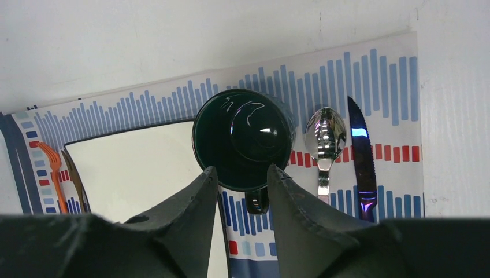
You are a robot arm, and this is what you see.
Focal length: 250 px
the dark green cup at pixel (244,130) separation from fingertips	5.7 inches
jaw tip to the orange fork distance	15.3 inches
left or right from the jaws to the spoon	right
